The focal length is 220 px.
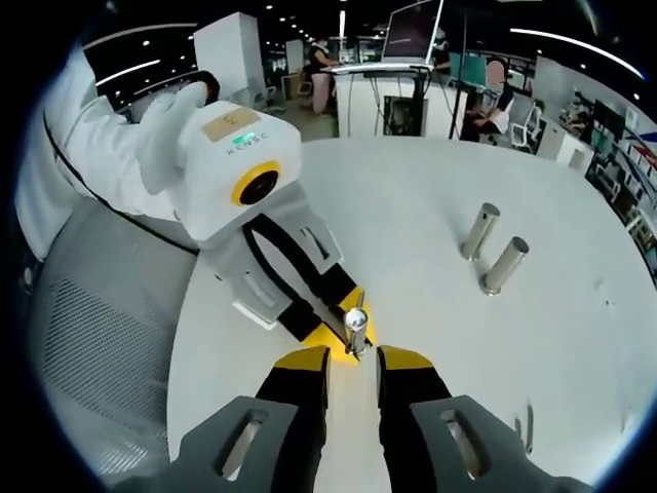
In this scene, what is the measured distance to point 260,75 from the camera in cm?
298.8

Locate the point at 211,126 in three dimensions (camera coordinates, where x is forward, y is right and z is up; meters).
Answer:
(0.067, -0.054, 0.052)

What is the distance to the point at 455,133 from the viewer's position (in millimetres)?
1587

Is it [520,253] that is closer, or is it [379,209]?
[520,253]

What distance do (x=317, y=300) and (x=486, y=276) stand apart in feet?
0.551

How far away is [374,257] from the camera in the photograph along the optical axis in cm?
22.1

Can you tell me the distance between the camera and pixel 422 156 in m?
0.369

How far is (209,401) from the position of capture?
129 mm

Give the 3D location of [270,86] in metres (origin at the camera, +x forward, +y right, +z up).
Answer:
(3.478, -1.523, 3.528)

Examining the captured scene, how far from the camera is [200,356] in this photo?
15.5 cm

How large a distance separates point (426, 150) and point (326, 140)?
21.5 cm

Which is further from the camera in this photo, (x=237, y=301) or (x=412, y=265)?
(x=412, y=265)

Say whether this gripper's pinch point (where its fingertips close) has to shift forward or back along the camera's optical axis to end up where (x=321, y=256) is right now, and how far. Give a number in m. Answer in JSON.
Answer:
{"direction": "forward", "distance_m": 0.023}

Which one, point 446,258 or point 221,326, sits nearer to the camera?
point 221,326

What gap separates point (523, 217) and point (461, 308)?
22.0cm

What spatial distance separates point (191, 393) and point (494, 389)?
26.4cm

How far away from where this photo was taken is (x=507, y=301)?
0.173m

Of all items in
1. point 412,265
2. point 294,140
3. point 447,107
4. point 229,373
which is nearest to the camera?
point 294,140

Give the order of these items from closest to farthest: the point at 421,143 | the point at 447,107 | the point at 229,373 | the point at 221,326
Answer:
the point at 229,373
the point at 221,326
the point at 421,143
the point at 447,107

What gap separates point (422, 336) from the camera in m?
0.164

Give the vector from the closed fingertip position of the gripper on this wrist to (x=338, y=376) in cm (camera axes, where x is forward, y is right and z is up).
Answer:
(2.3, -0.7, -3.3)

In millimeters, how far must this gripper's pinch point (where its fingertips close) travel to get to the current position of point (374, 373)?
44

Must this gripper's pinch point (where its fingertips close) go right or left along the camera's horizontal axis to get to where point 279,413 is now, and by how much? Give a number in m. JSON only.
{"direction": "left", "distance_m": 0.025}

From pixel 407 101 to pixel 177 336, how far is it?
2.639m

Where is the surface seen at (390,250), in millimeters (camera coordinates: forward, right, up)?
(226, 51, 2)

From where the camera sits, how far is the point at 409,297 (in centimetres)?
18.9

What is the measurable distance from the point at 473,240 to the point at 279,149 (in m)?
0.199
